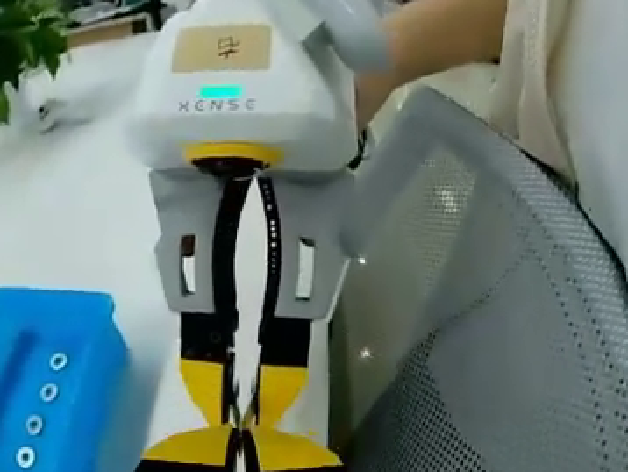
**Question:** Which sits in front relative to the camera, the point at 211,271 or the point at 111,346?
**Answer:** It looks like the point at 211,271 is nearer.

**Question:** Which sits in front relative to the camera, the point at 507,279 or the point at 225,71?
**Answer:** It looks like the point at 225,71 is nearer.

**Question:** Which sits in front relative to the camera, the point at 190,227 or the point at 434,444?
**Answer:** It looks like the point at 190,227 is nearer.

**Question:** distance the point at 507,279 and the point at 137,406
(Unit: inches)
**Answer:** My estimate is 10 inches.

